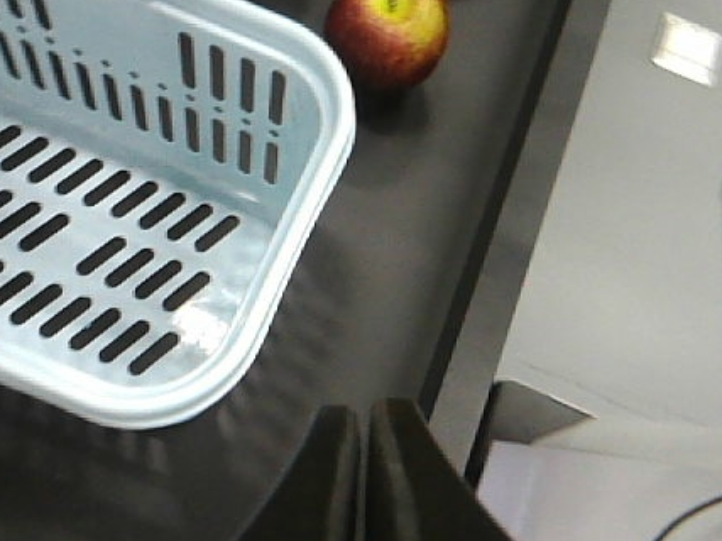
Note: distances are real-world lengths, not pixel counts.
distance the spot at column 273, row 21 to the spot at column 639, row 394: 1144 millimeters.
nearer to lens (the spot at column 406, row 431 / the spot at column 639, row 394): The spot at column 406, row 431.
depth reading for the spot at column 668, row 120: 1588 millimeters.
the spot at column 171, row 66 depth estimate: 428 millimeters.
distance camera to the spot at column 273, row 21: 386 millimeters.
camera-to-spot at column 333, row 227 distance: 521 millimeters.
